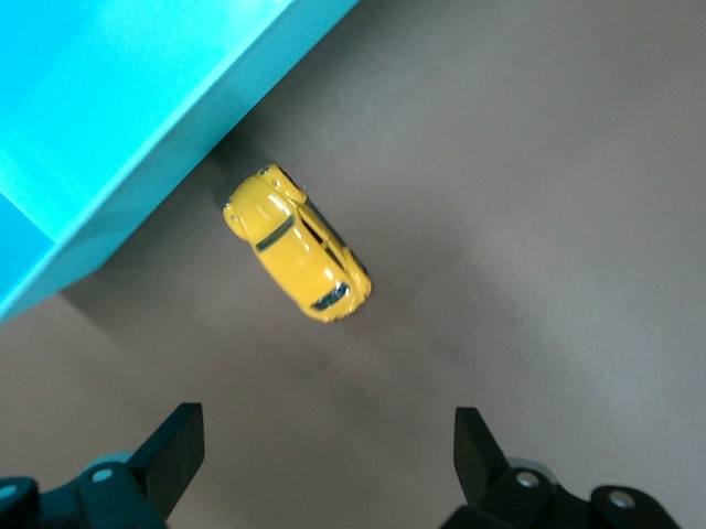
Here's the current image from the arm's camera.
Operator: Give the along-axis distance from the fingertip plane to the yellow beetle car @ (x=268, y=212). In m, please. A rough figure will do.
Robot: About 0.10 metres, forward only.
Operator: how much sideways and how much vertical for the gripper to target the yellow beetle car
In m, please. A rough figure will do.
Robot: That's 0.04 metres left and 0.09 metres up.
